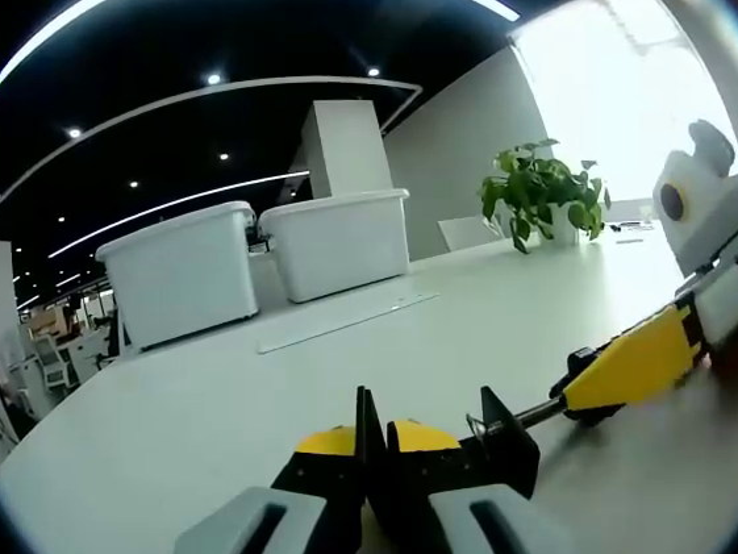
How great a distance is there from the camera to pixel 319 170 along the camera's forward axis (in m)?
2.932

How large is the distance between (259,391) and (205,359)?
0.196 metres

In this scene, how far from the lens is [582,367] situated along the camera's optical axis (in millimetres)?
89

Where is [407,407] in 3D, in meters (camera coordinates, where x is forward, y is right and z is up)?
(0.162, 0.024, -0.083)

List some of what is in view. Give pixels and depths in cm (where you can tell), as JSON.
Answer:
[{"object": "black metal clamp fixture", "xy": [501, 444], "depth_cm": 7.9}, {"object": "flat sheet", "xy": [342, 319]}, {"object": "potted green plant", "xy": [542, 192], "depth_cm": 60.9}, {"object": "white table", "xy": [212, 402], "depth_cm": 21.5}]

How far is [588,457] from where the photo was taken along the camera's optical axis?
7.1 centimetres

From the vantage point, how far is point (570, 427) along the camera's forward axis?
9.5cm

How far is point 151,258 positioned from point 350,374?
563 mm

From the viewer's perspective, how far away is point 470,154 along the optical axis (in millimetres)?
2789

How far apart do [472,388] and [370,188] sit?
2.904 metres

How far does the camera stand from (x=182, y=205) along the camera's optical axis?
426.1 centimetres

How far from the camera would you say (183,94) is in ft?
5.845

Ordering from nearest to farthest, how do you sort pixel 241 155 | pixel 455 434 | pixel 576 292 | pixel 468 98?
pixel 455 434 → pixel 576 292 → pixel 468 98 → pixel 241 155

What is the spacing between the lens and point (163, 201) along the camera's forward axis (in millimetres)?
3977

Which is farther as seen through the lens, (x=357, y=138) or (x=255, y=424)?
(x=357, y=138)

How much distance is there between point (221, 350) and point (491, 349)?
391mm

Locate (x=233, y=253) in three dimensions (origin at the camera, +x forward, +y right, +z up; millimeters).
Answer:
(582, -311, 56)

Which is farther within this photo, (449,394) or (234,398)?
(234,398)
